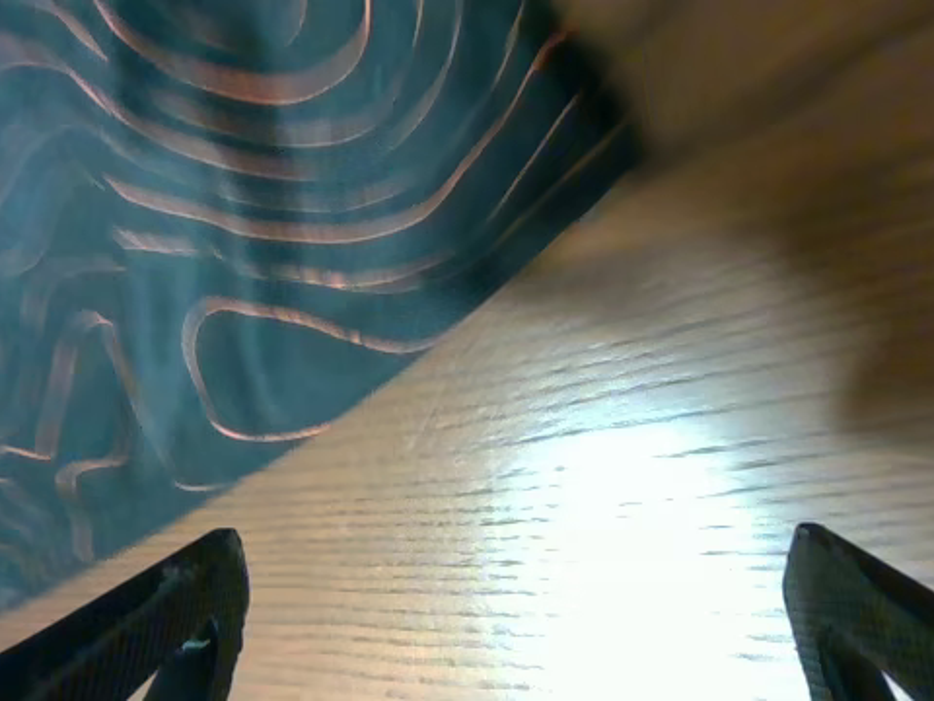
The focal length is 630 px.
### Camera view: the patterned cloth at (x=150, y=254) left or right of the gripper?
Left

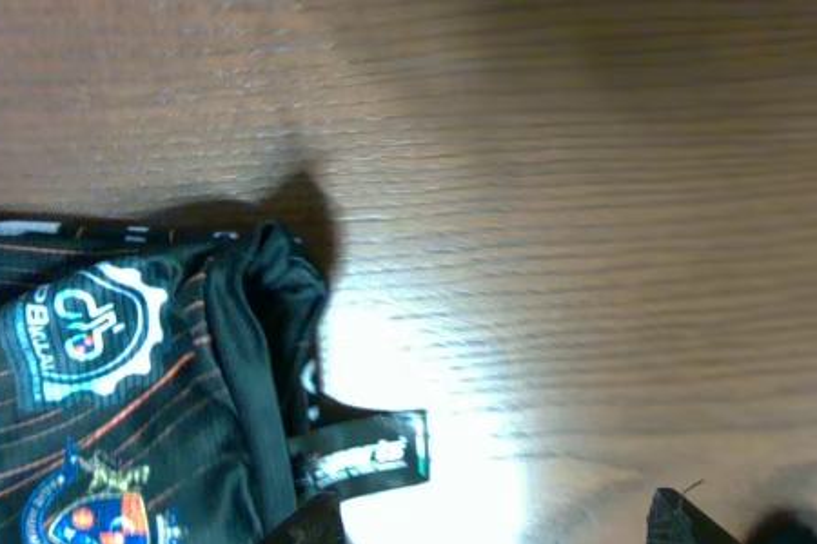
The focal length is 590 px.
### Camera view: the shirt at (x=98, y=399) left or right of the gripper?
Left

